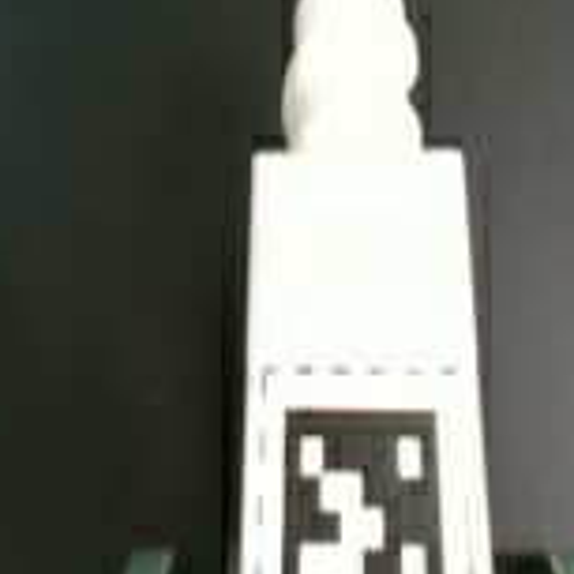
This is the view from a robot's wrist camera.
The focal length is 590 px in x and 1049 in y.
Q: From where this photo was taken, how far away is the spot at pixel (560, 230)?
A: Roughly 5.5 in.
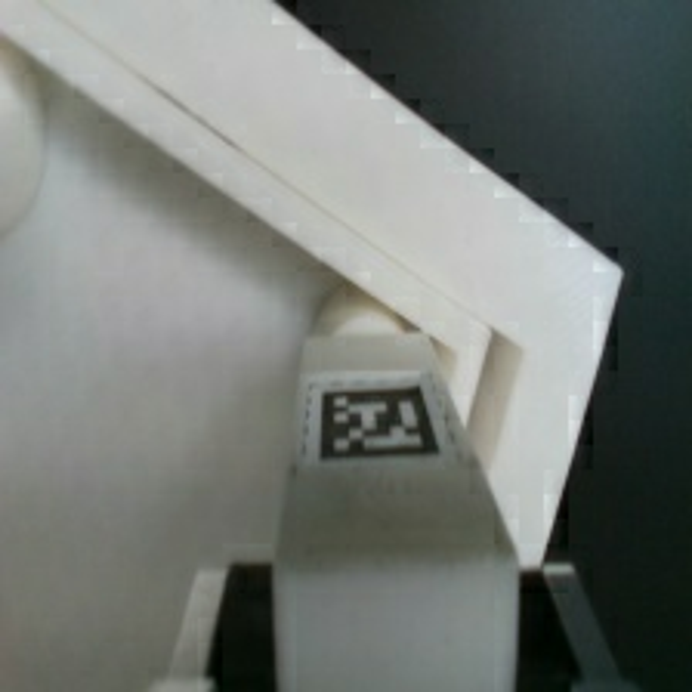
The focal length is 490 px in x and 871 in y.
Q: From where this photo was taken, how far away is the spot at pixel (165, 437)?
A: Roughly 6.1 in.
